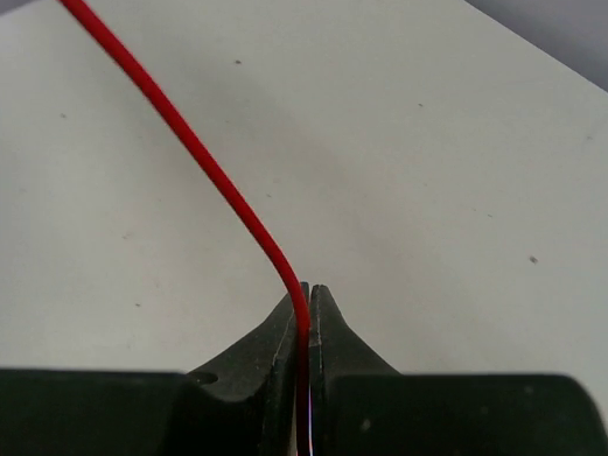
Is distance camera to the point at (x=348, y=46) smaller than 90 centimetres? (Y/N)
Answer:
Y.
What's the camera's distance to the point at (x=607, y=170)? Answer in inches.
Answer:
16.8 inches from the camera.
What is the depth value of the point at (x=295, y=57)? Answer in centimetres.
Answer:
Looks like 55.7 centimetres.
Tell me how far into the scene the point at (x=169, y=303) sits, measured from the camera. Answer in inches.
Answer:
About 16.0 inches from the camera.
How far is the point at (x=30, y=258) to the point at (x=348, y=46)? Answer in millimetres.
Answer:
The distance is about 416 millimetres.
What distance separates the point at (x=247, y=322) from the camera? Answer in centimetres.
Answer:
I'd say 39.0 centimetres.
